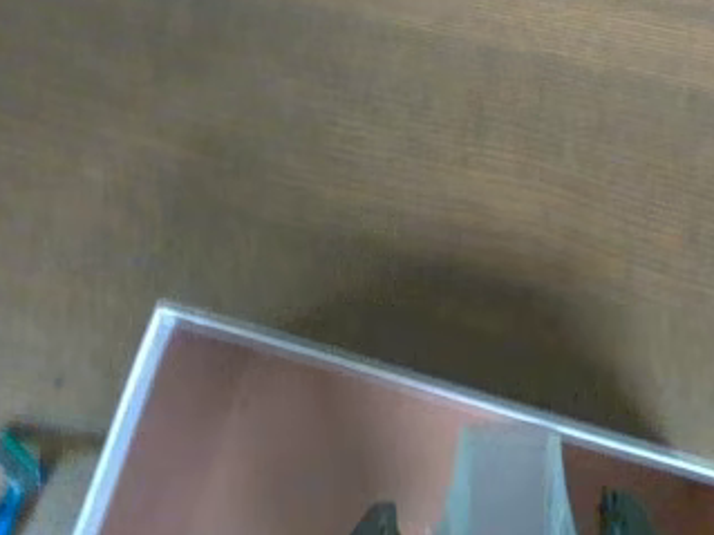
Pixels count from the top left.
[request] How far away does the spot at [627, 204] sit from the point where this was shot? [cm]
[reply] The camera is 31.2cm from the spot at [627, 204].
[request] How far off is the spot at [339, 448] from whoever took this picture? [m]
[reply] Around 0.312m.
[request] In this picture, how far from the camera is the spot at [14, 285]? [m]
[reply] About 0.357m.
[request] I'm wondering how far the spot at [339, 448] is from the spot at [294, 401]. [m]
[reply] Around 0.028m, point to point.
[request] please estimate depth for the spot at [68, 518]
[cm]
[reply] Roughly 32.9cm.
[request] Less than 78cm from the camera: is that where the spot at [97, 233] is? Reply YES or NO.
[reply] YES
